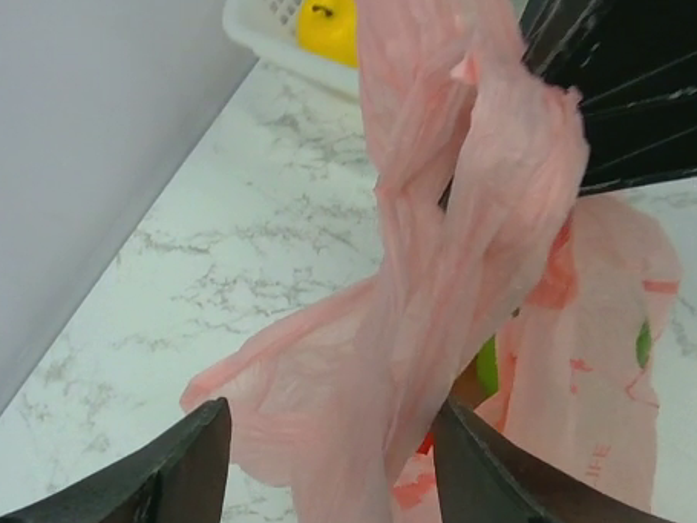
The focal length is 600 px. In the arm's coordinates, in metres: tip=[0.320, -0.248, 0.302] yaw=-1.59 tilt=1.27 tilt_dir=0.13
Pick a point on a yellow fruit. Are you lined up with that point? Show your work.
Yellow fruit: at (328, 13)
Where the gripper would land, going straight down: (518, 505)
Gap right in the picture ≈ -0.096 m
Gap up in the picture ≈ 0.387 m
Picture right, in the arm's axes = (cos(yaw), sin(yaw)) = (cos(-1.59), sin(-1.59)) = (-0.019, -1.000)
Picture up, in the arm's axes = (-sin(yaw), cos(yaw)) = (1.000, -0.019)
Move = gap right · picture right + gap up · picture up = -0.096 · (-0.019, -1.000) + 0.387 · (1.000, -0.019) = (0.389, 0.089) m
Goal = tip + move = (0.320, -0.248) + (0.389, 0.089) = (0.709, -0.159) m
Length of the move = √(0.389² + 0.089²) = 0.399 m
Lined up (within 0.02 m)? 0.399 ≥ 0.02, so no
